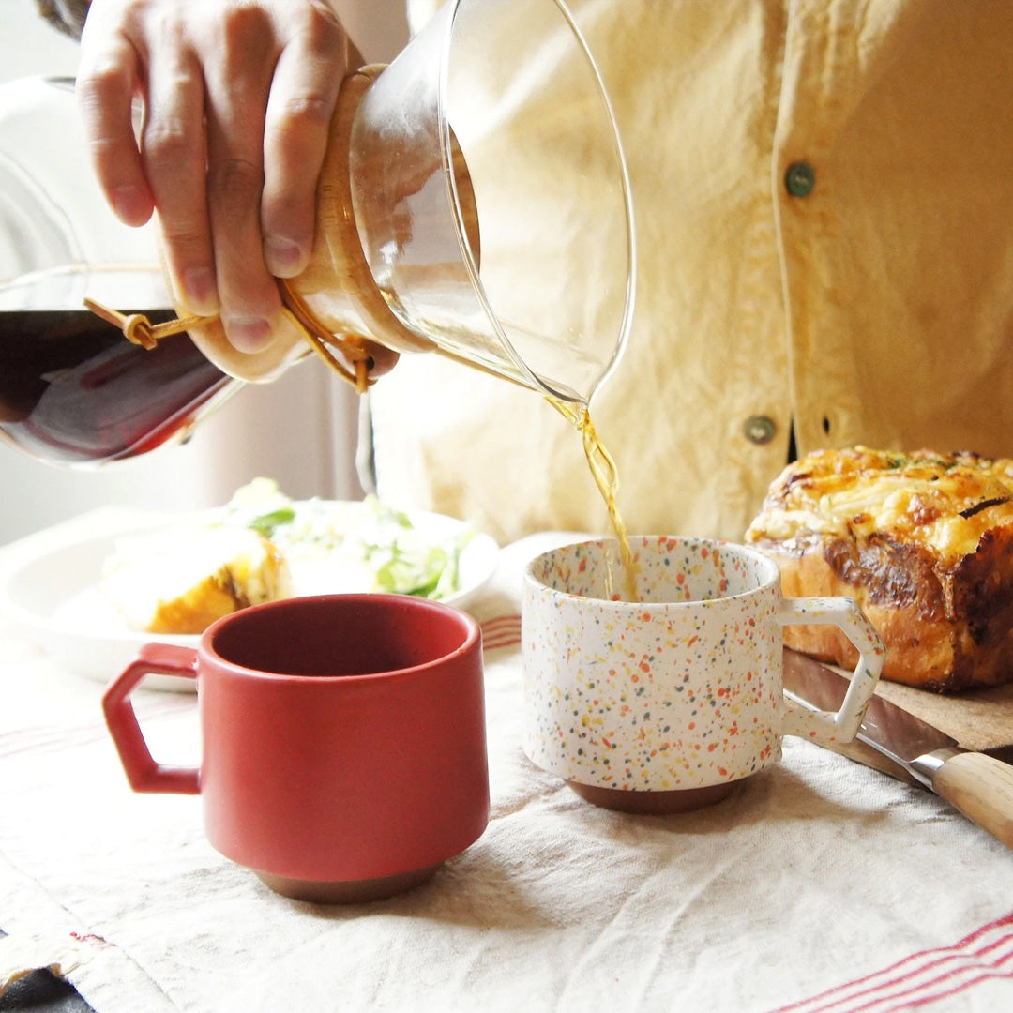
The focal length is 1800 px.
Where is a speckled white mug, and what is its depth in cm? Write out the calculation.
Pixel: (670, 670)
Endpoints: (523, 672), (879, 667)
Span in the image = √((879 − 523)² + (672 − 667)²) = 356 px
Physical span ≈ 11.5 cm
Depth = focal length × physical span ÷ span in the image = 1800 × 11.5 ÷ 356 = 58.1 cm
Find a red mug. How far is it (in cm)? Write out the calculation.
Pixel: (327, 741)
Endpoints: (102, 704), (485, 764)
Span in the image = √((485 − 102)² + (764 − 704)²) = 388 px
Physical span ≈ 11.4 cm
Depth = focal length × physical span ÷ span in the image = 1800 × 11.4 ÷ 388 = 52.9 cm
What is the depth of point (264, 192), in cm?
57.3
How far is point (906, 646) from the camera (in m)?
0.724
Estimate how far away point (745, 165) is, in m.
0.847
